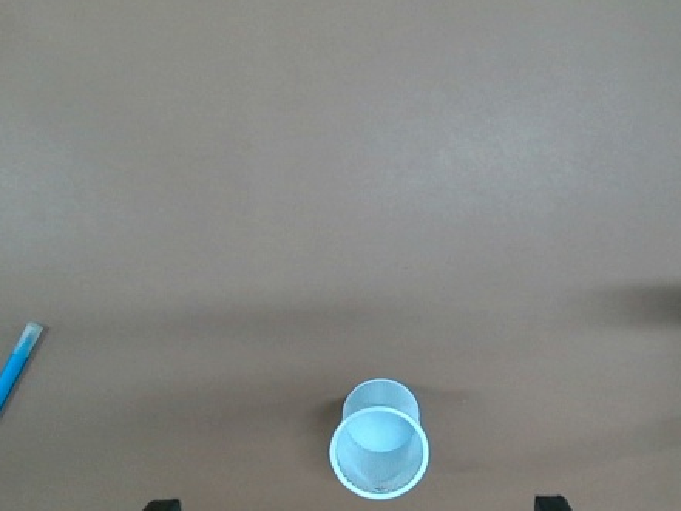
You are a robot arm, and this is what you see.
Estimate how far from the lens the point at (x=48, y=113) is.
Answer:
640 mm.
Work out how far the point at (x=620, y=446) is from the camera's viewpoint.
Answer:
606 mm.
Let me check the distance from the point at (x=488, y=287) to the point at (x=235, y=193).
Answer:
277 mm.
